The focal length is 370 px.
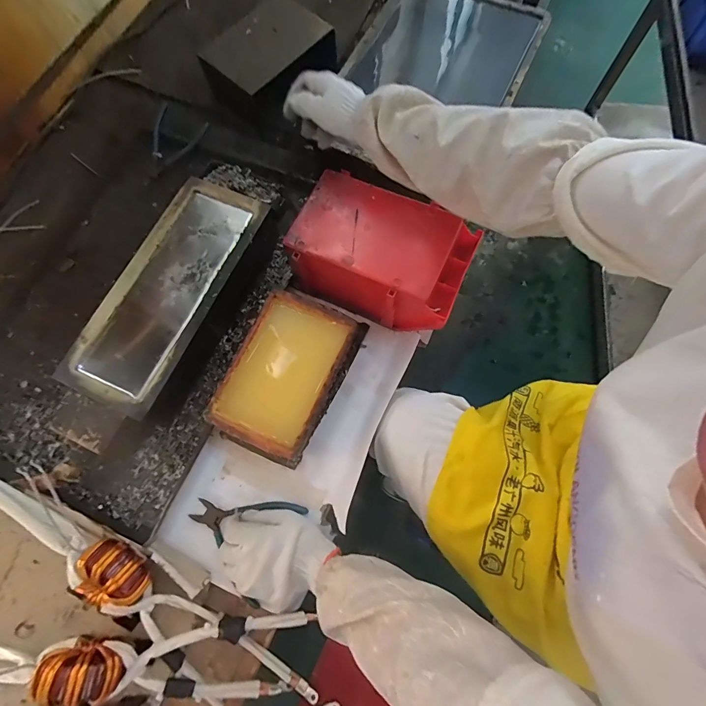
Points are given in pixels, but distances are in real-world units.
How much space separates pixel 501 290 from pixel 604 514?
134.1 cm

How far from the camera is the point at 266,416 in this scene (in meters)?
0.477

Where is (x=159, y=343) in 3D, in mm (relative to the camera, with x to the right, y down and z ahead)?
(-257, -13, 493)

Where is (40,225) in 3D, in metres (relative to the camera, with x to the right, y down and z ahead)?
(-0.554, -0.225, 0.660)

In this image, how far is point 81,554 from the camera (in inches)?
17.70

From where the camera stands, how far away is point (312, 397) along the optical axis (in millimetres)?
478

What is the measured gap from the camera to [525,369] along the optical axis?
133.2 cm

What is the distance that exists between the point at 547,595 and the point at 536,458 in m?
0.149

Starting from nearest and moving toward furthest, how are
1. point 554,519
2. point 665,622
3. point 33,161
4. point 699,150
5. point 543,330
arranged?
point 665,622 < point 699,150 < point 554,519 < point 33,161 < point 543,330

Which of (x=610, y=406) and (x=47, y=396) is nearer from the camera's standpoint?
(x=610, y=406)

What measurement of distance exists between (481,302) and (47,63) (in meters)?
1.366

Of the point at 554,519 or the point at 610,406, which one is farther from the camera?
the point at 554,519

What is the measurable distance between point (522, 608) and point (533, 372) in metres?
1.027

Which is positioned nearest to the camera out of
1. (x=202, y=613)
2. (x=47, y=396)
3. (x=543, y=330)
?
(x=202, y=613)

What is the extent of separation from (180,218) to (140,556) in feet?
1.502

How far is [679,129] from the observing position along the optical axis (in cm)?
125.9

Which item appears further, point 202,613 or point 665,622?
point 202,613

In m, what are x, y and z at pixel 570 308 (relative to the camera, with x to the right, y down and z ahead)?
(0.855, -0.177, 1.467)

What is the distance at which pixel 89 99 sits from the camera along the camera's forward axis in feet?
2.481

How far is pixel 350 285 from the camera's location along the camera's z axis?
19.96 inches

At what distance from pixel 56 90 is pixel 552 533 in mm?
1140

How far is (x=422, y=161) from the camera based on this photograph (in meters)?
0.421

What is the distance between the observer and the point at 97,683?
15.78 inches
